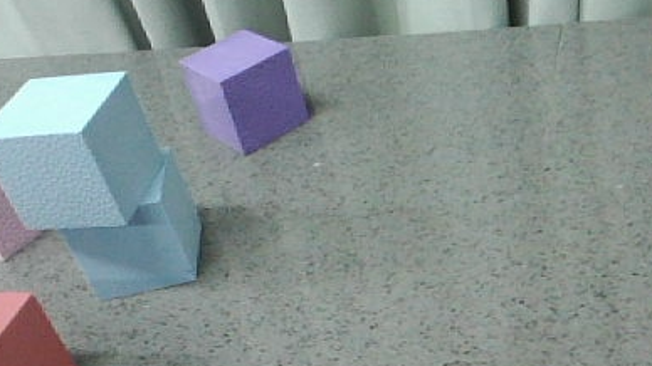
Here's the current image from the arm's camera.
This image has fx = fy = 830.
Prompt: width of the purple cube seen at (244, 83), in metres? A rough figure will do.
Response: I'd say 0.08 m.

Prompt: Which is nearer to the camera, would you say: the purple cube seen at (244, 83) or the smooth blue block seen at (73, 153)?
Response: The smooth blue block, by the look of it.

